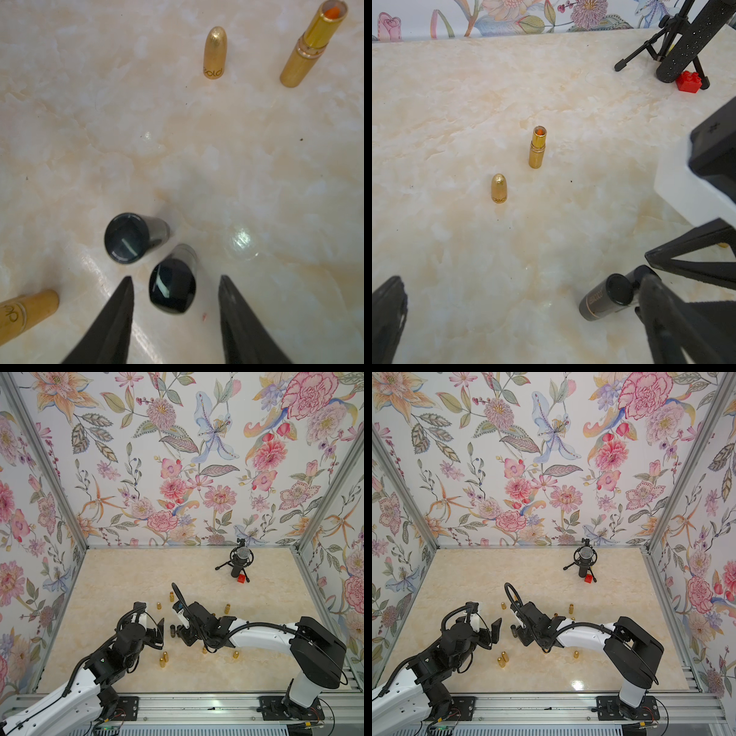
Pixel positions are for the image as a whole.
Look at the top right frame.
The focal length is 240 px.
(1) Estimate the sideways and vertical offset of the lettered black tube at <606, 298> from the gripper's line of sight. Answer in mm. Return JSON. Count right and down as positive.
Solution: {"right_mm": 58, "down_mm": 70}
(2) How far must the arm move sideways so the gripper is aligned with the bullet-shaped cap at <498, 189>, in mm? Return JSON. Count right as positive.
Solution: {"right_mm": -27}
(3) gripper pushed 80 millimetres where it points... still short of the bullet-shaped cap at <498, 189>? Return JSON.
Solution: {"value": true}
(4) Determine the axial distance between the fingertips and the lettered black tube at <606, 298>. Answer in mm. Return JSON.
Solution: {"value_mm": 43}
